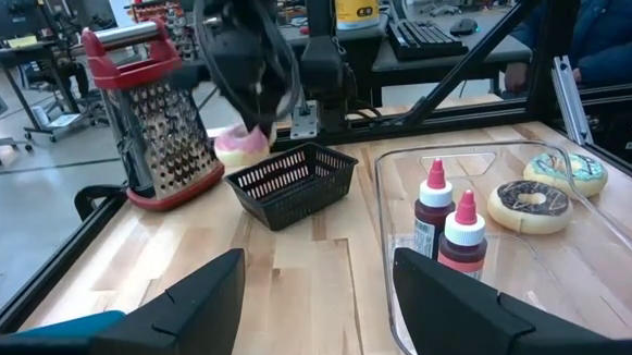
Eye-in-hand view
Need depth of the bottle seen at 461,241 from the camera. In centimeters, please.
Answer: approximately 25.9cm
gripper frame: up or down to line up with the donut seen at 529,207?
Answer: down
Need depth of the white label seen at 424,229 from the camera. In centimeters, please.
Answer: approximately 31.9cm
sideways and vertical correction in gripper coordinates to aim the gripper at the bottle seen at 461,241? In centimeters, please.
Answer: 11.7cm to the right, then 6.2cm down
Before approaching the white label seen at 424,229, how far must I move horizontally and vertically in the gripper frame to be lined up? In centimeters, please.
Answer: 11.2cm to the right, then 7.9cm down
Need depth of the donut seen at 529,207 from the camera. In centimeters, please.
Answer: approximately 37.7cm
